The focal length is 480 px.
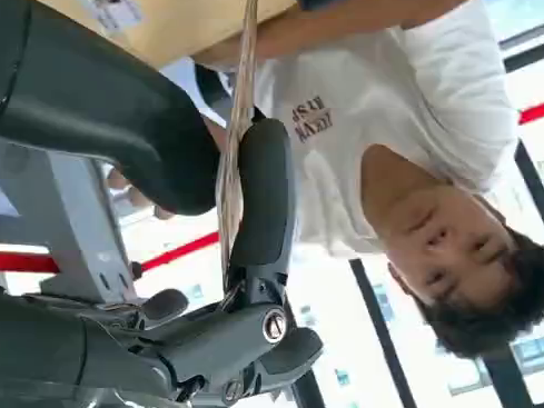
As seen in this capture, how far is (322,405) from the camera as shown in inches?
125.13

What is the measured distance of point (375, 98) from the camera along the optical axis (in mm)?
784

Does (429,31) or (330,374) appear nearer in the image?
(429,31)

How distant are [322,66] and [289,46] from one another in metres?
0.137

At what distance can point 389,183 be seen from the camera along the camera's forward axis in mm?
765

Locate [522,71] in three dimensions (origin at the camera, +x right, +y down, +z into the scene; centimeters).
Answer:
(146.9, -78.1, 295.2)

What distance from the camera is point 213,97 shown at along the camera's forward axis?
3.457 feet

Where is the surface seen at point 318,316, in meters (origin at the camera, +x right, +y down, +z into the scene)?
(0.309, 0.764, 3.276)

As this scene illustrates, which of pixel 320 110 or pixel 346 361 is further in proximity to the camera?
pixel 346 361

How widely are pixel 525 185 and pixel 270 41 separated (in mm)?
2903

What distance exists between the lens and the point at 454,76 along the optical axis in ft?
2.229

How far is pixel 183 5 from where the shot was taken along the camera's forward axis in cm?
57.0

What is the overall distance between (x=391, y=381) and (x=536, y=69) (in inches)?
82.40

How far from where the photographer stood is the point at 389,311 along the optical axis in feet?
10.320

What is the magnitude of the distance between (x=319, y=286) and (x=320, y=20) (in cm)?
278.3

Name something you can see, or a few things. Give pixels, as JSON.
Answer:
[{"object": "thin pale card", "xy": [248, 37]}]

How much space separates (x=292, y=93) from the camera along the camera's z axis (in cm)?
86.5

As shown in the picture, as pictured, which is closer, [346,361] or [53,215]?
[53,215]
